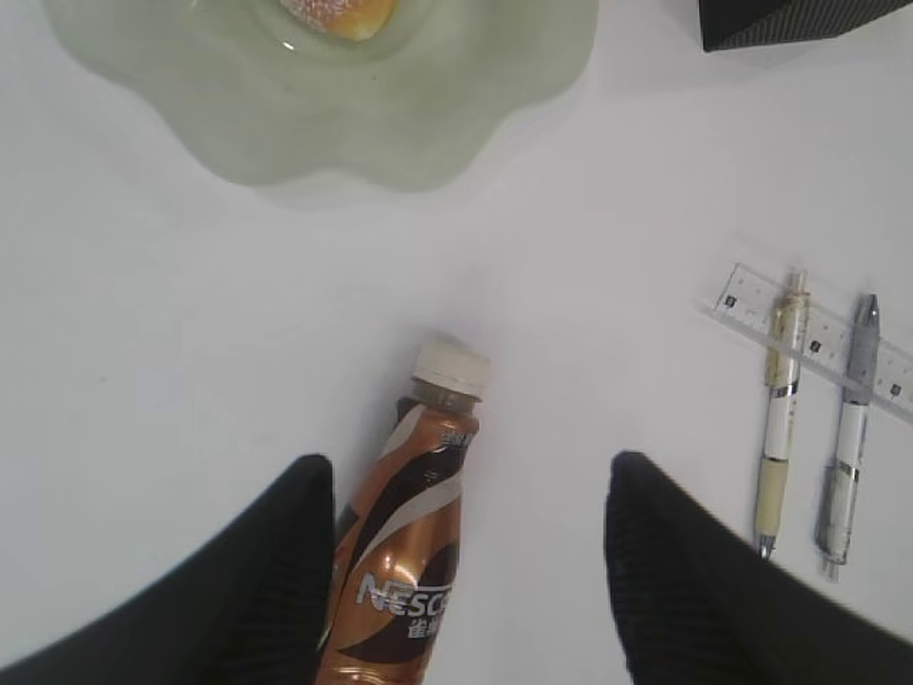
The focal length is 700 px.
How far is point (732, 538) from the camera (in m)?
0.090
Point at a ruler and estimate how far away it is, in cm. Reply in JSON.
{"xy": [746, 303], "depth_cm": 35.1}
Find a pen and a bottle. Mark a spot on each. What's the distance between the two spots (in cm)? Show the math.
Pen: at (835, 527), depth ≈ 36.1 cm
Bottle: at (397, 531), depth ≈ 28.4 cm
Difference in the image plane ≈ 21.8 cm
Depth difference = 36.1 - 28.4 = 7.7 cm
Straight-line distance = √(difference in the image plane² + depth difference²) = √(21.8² + 7.7²) = 23.1 cm
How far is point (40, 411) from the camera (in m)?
0.310
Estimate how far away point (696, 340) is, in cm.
35.1
